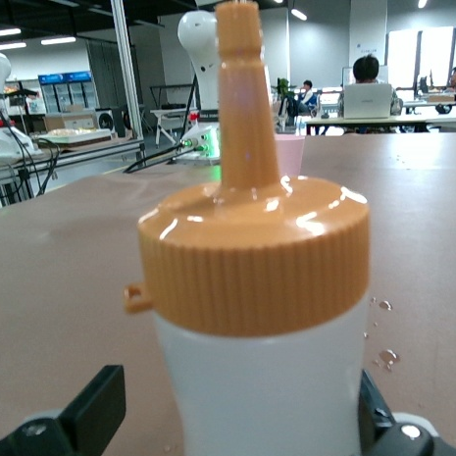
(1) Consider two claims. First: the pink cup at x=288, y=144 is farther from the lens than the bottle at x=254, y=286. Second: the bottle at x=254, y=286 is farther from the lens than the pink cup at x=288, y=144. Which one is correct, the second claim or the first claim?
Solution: the first claim
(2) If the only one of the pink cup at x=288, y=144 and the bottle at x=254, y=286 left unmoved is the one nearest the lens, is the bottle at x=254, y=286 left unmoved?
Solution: yes
